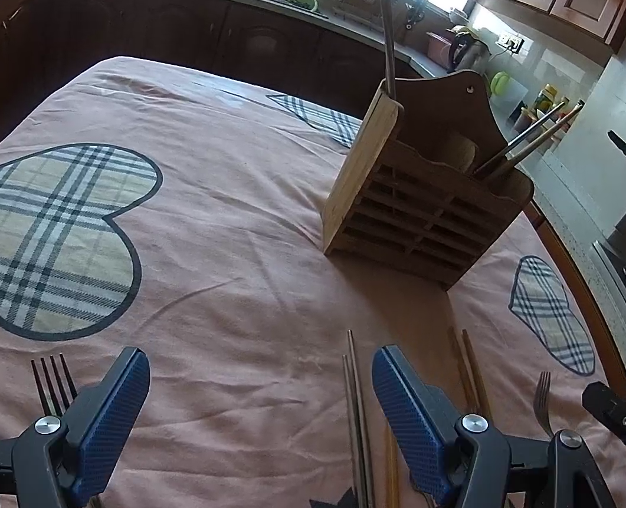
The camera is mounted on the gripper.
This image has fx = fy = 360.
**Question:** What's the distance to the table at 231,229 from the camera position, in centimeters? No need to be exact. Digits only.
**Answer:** 28

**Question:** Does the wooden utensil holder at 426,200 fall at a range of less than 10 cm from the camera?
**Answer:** nope

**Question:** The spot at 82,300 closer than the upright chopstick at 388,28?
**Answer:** yep

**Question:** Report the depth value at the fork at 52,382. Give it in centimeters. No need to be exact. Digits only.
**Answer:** 15

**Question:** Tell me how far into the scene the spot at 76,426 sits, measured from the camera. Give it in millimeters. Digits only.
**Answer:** 64

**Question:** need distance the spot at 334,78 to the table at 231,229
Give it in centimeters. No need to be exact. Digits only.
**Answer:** 123

